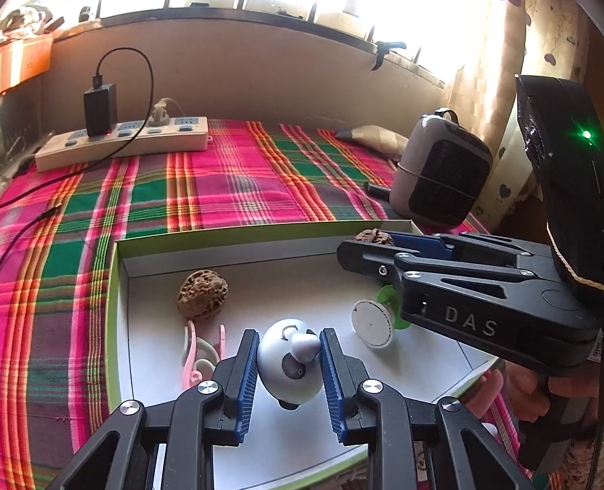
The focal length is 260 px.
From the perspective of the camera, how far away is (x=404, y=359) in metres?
0.16

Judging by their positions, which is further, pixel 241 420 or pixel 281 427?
pixel 281 427

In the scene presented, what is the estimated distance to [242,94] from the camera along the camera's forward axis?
1.469ft

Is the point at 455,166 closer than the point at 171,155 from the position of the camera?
Yes

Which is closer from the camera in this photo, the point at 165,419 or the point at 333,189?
the point at 165,419

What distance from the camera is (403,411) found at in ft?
0.20

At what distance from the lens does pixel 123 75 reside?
32.3 centimetres

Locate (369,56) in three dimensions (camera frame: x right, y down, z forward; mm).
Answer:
(151, -415, 453)

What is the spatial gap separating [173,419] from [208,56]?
0.53m

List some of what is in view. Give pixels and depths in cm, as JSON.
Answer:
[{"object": "pink clip", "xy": [198, 355], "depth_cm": 11.7}]

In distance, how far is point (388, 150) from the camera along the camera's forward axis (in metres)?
0.45

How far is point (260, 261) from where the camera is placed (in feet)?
0.63

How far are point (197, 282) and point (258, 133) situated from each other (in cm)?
33.3

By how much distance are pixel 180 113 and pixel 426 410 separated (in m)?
0.55

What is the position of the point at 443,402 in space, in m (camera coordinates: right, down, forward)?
(0.046, 0.048, 0.063)

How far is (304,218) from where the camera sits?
0.25 m

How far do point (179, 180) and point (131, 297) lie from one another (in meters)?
0.14

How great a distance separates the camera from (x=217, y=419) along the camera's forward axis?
6.2cm
